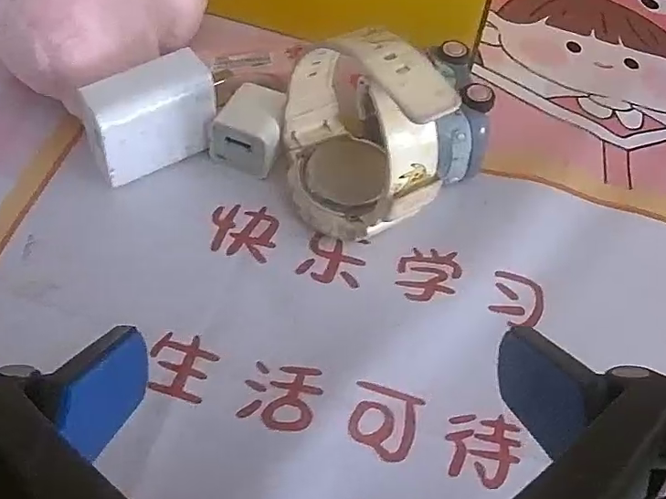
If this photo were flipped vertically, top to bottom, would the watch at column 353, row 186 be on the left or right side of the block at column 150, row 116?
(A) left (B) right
(B) right

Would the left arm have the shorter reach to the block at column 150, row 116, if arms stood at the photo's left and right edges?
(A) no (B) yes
(B) yes

